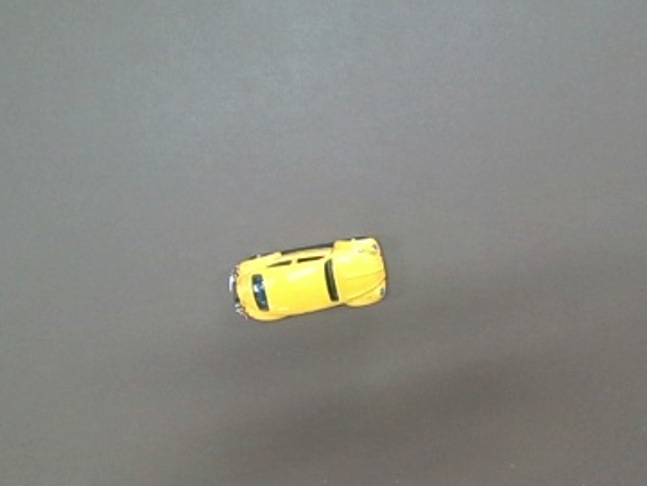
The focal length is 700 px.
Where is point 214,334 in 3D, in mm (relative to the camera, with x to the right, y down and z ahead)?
(-80, 68, 515)

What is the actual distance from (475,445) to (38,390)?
33.2 centimetres

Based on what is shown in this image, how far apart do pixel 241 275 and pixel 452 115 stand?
0.605 feet

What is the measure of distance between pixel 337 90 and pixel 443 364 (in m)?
0.212

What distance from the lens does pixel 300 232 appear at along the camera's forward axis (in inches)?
19.83

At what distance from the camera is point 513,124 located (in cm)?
48.8

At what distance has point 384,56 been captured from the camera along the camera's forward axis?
1.596 feet

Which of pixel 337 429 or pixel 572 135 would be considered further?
pixel 337 429

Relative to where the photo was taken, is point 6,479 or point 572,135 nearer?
point 572,135

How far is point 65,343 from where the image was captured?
52.1 centimetres

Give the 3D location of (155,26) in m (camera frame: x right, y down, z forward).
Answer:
(-0.112, -0.145, 0.491)

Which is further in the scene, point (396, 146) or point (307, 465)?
point (307, 465)

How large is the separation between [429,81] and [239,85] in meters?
0.131

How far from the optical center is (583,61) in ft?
1.577

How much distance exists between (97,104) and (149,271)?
119mm

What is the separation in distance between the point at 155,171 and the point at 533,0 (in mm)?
286

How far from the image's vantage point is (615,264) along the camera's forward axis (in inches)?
19.54

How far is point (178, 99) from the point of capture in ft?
1.627

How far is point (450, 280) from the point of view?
0.503m

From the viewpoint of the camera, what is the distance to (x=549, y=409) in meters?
0.512

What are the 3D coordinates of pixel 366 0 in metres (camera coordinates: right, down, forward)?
(0.030, -0.162, 0.483)
